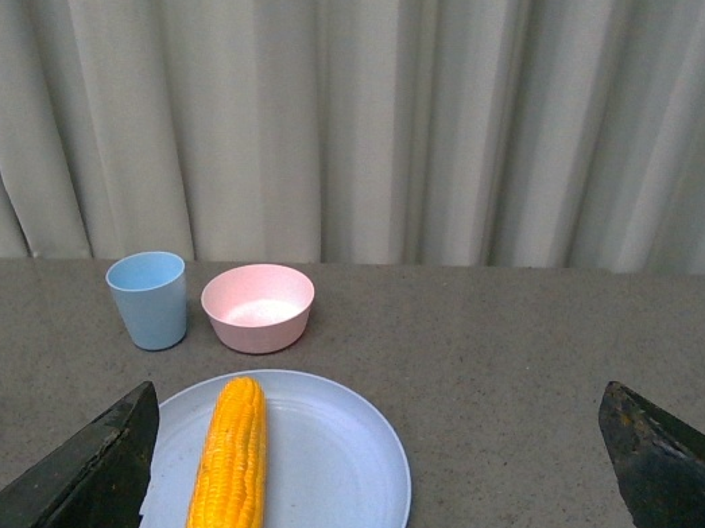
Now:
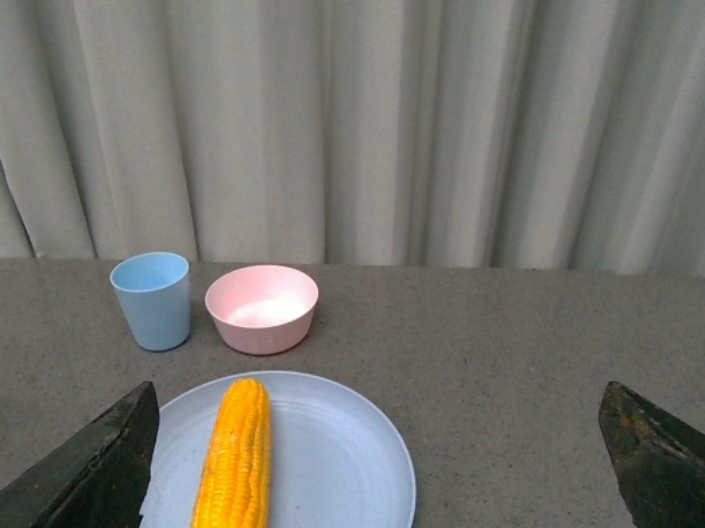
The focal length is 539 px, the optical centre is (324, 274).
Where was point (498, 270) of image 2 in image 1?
[494, 268]
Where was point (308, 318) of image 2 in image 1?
[303, 317]
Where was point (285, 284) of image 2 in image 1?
[281, 283]
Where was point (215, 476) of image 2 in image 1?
[210, 474]
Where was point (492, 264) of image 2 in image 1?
[489, 263]
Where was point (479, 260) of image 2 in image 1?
[475, 259]
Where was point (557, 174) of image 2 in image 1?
[552, 173]
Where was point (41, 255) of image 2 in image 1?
[37, 255]
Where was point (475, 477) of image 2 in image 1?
[470, 475]
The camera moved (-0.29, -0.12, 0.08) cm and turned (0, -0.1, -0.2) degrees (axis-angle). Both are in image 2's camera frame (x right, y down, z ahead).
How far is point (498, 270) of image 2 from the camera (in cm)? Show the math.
In image 1: (494, 268)
Lens distortion: small
Without the rotation = (494, 268) rotated by (0, 0.1, 0.2) degrees = (495, 269)
Parallax in x = 495 - 498 = -3 px, too small to triangulate
Depth by eye ≈ 69.8 cm
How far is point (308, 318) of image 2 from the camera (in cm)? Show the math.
In image 1: (303, 317)
Lens distortion: small
Without the rotation = (303, 317) rotated by (0, 0.1, 0.2) degrees = (304, 317)
Parallax in x = 304 - 308 = -4 px, too small to triangulate
Depth by eye ≈ 54.2 cm
